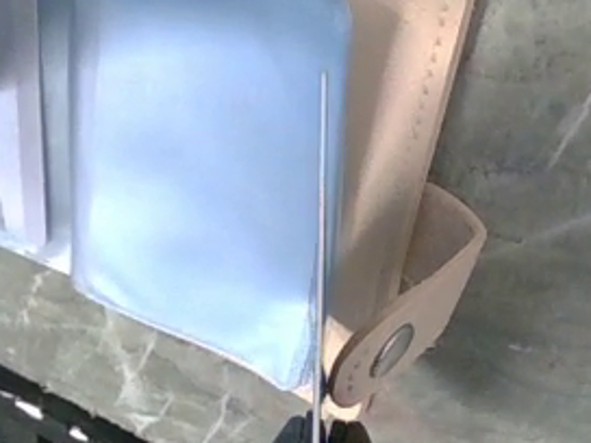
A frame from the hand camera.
Comparing the surface at (322,248) with the surface at (3,361), the nearer to the camera is the surface at (322,248).
Seen from the camera, of the surface at (357,239) and the surface at (105,198) the further one is the surface at (105,198).
The surface at (574,365) sits 6.8 inches from the camera.
